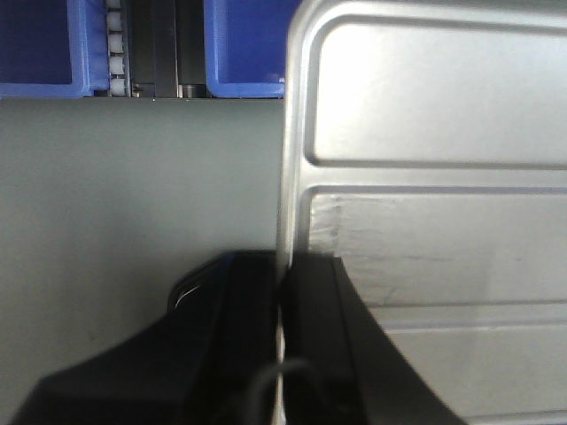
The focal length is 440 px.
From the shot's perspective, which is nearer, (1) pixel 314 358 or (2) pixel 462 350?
(1) pixel 314 358

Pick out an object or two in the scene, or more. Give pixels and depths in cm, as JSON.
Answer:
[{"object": "roller track", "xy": [116, 45], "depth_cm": 66.2}]

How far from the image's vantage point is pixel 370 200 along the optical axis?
0.128 m

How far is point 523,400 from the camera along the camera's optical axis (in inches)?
6.21

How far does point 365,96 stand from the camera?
11.9 centimetres

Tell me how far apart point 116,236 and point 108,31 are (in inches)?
18.17

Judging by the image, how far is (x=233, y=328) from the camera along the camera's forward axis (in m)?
0.082

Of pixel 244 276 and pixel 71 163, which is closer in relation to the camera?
pixel 244 276

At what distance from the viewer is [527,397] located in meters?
0.158

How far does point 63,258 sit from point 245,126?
18.85 inches

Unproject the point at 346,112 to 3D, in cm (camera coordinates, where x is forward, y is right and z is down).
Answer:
(11.9, 2.0, -2.2)

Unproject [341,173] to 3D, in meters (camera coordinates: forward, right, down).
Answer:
(0.124, 0.019, -0.005)

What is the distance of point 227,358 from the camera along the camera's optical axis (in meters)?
0.075

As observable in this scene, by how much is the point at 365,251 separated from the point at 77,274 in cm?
93.6

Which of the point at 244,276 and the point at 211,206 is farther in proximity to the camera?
the point at 211,206

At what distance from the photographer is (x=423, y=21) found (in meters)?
0.118

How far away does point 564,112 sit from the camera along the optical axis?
5.03 inches

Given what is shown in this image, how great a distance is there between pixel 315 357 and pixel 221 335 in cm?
1.8
